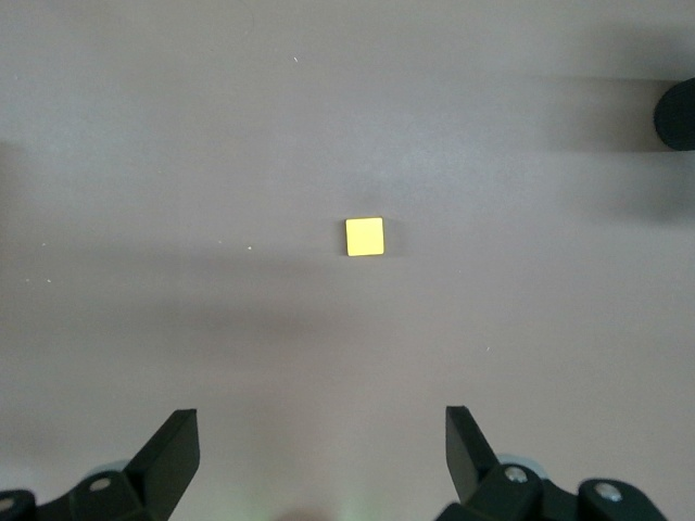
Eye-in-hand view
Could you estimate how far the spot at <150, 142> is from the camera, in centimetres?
approx. 59.9 cm
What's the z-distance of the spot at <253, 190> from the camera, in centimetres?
approx. 60.9 cm
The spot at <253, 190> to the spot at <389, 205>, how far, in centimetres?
approx. 19.8 cm
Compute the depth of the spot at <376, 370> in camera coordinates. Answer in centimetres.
approx. 64.9 cm
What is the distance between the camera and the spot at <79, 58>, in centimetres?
approx. 58.2 cm
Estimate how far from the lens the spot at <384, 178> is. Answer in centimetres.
approx. 60.5 cm
